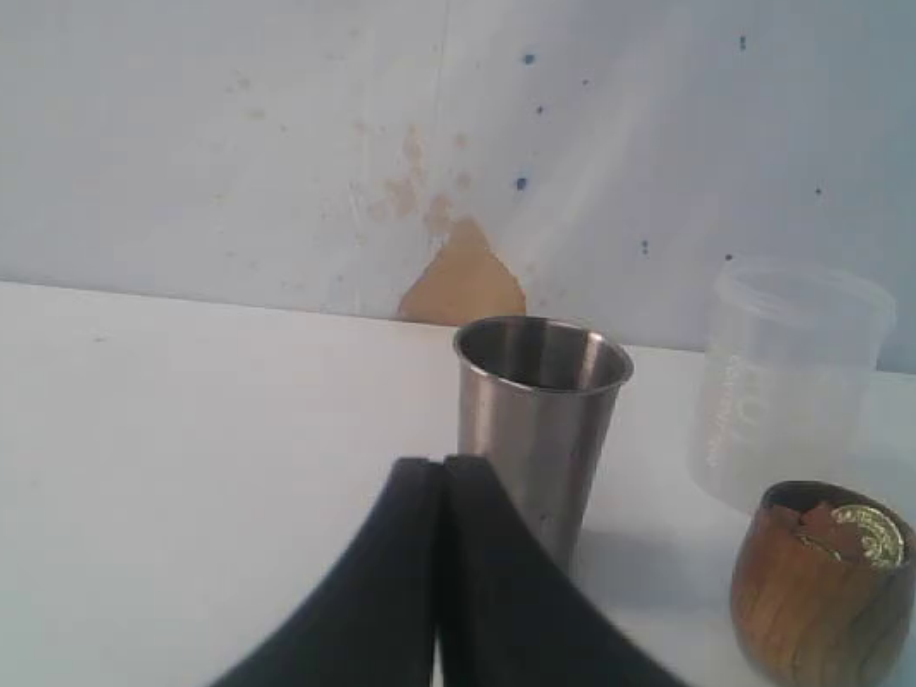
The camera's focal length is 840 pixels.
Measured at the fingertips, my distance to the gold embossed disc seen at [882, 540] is 34.0 cm.
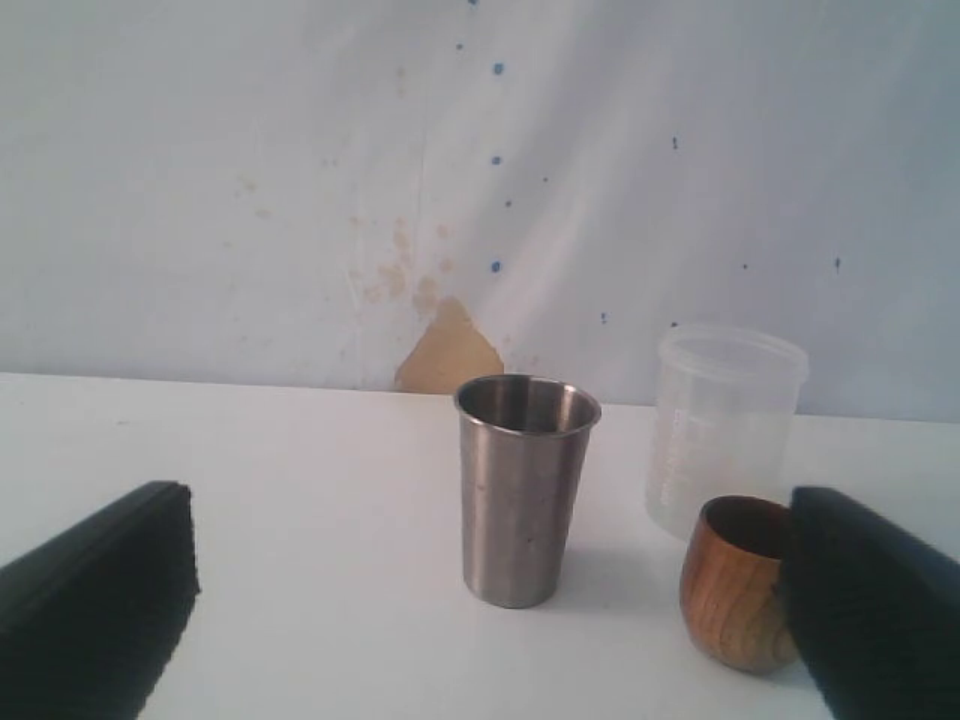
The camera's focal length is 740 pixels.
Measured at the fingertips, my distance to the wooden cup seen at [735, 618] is 32.8 cm.
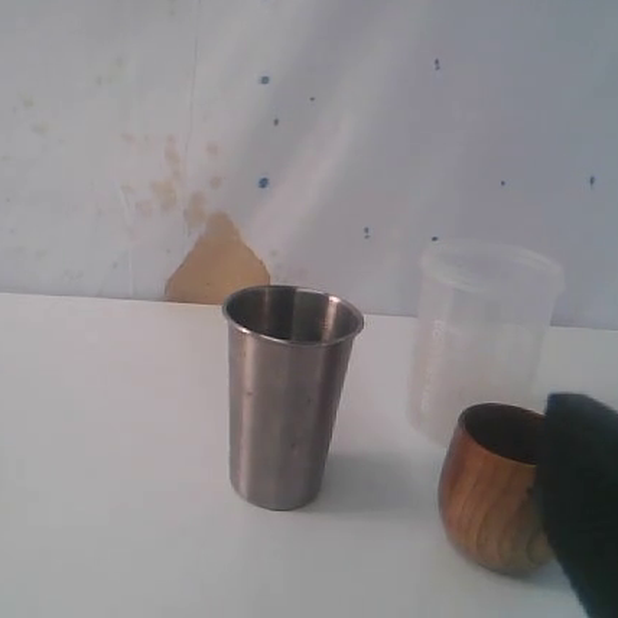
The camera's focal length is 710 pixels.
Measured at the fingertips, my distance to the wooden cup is 32.5 cm.
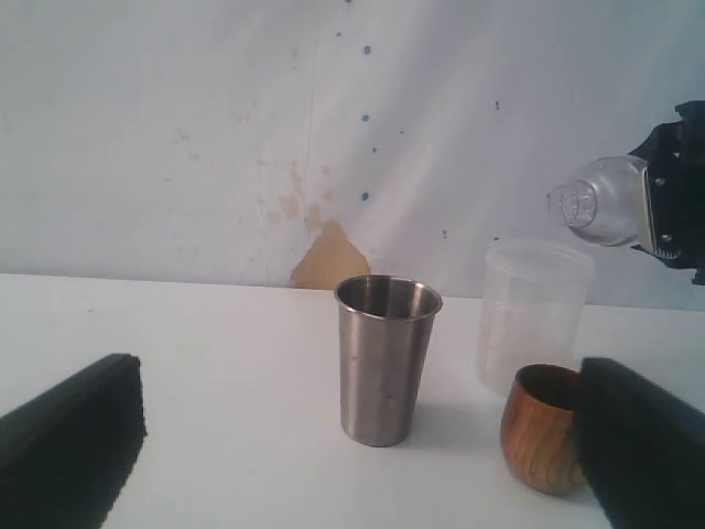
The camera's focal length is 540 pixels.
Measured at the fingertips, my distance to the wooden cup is 32.6 cm.
